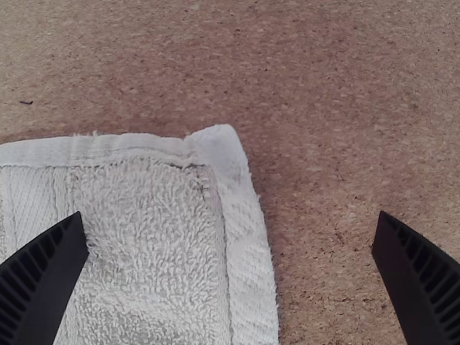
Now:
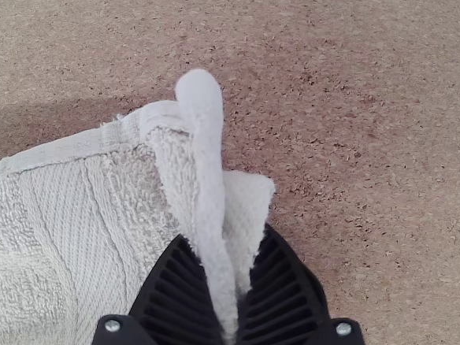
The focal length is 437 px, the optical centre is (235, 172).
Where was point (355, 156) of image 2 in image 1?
[382, 307]
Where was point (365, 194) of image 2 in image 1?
[389, 337]
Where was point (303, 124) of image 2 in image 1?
[335, 285]
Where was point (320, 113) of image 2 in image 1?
[351, 273]
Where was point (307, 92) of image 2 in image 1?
[338, 254]
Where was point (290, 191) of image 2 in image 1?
[323, 344]
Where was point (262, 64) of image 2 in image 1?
[294, 229]
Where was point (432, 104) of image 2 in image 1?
[454, 246]
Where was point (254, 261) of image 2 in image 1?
out of view
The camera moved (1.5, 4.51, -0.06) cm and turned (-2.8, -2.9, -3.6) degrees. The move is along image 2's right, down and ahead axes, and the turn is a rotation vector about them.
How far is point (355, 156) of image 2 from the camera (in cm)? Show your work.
In image 1: (382, 307)
Lens distortion: too large to triangulate
Estimated depth ≈ 12.6 cm
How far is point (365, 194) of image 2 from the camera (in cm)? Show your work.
In image 1: (389, 337)
Lens distortion: too large to triangulate
Estimated depth ≈ 12.5 cm
